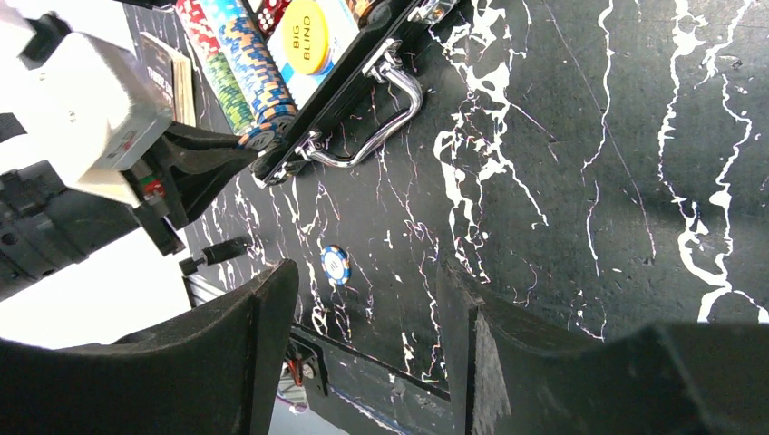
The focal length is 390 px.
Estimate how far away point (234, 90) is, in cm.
35.4
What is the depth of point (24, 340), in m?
0.582
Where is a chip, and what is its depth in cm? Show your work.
Pixel: (335, 260)
Edge pixels: (331, 246), (340, 285)
Apparent size = √((340 − 331)² + (285 − 246)²) = 40 px
Real size ≈ 4.0 cm
Distance = focal length × real size ÷ apparent size = 390 × 4.0 ÷ 40 = 39.0 cm
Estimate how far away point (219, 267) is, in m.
0.616
